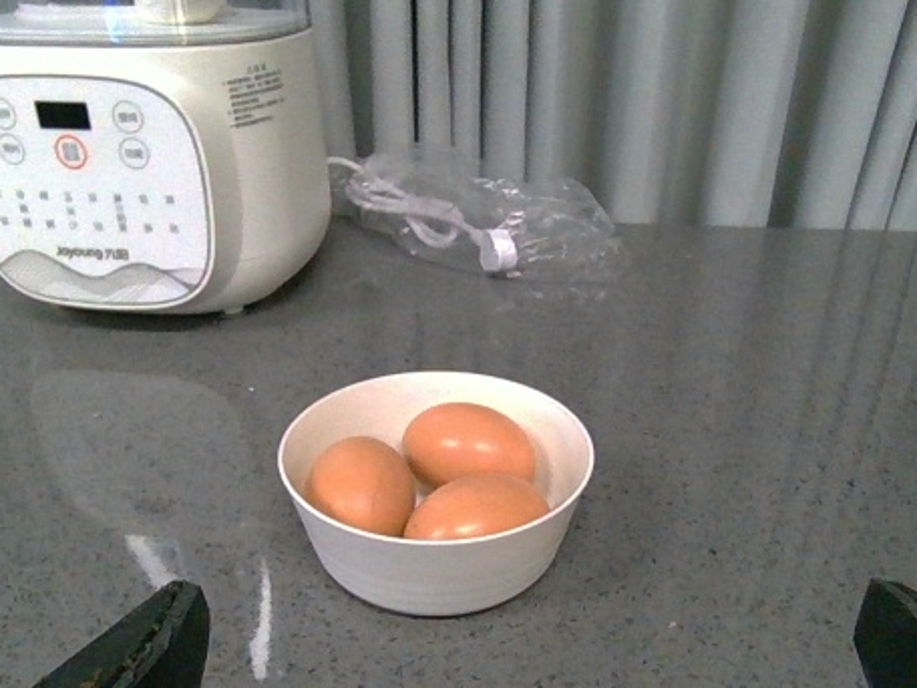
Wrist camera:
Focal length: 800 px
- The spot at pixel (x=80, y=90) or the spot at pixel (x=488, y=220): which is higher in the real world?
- the spot at pixel (x=80, y=90)
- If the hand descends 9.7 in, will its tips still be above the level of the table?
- nope
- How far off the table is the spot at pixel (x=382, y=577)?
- around 0.9 in
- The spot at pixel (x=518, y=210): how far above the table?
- around 1.7 in
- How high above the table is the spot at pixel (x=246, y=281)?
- around 1.3 in
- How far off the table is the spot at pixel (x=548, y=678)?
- around 0.0 in
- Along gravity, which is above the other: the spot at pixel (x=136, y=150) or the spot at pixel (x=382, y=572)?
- the spot at pixel (x=136, y=150)
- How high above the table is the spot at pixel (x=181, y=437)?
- around 0.0 in
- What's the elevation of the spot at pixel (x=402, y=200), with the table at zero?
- around 1.1 in
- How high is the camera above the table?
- around 8.3 in
